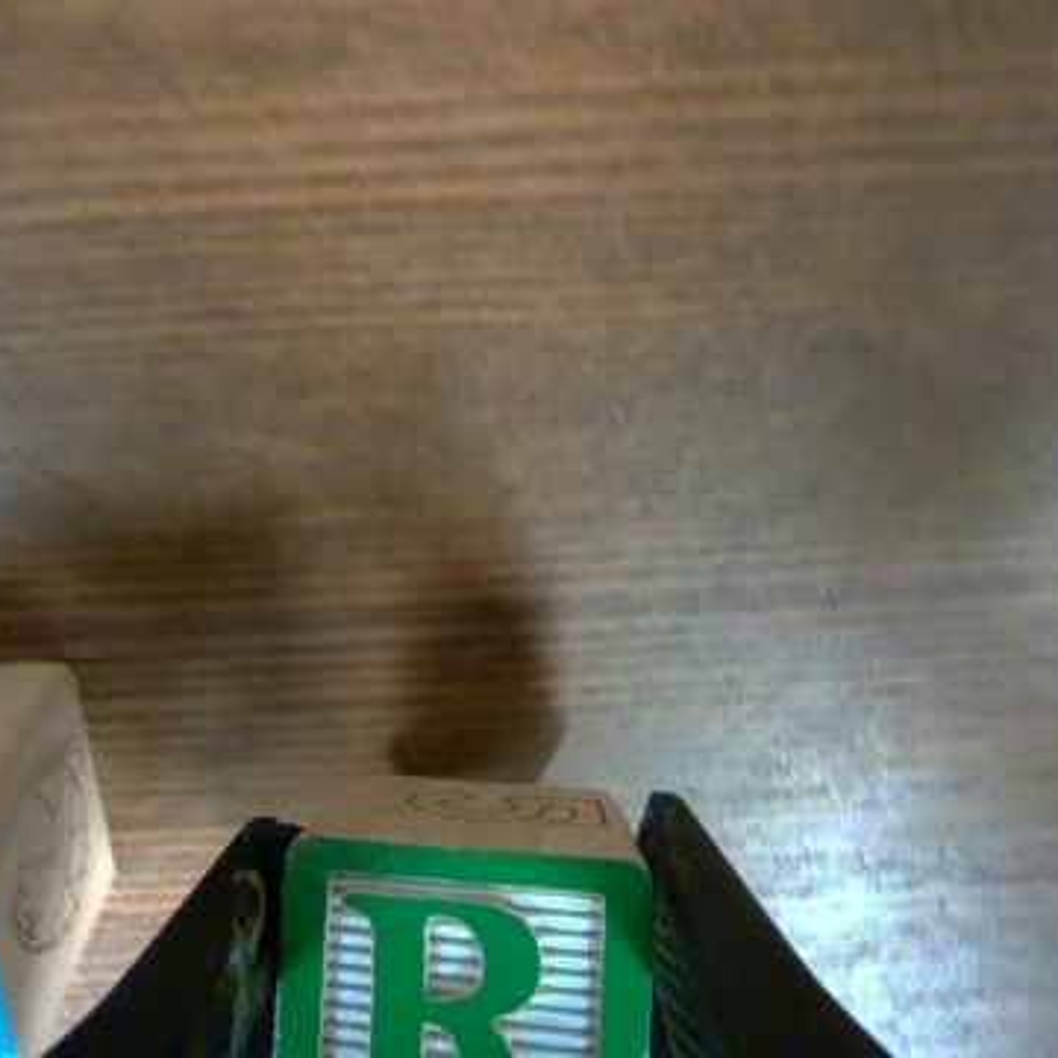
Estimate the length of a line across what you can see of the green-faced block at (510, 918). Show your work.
Physical size: about 2.8 cm
Endpoints: (286, 918), (650, 918)
Size in pixels = 650 - 286 = 364 px
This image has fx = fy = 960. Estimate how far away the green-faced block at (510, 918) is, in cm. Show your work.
Distance from the camera = focal length * physical size / size in pixels = 960 * 2.8 / 364 = 7.4 cm
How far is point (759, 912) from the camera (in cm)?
7.0
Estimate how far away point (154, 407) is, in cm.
9.9
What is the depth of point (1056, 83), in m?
0.09
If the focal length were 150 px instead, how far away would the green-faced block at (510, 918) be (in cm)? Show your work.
Distance from the camera = focal length * physical size / size in pixels = 150 * 2.8 / 364 = 1.2 cm
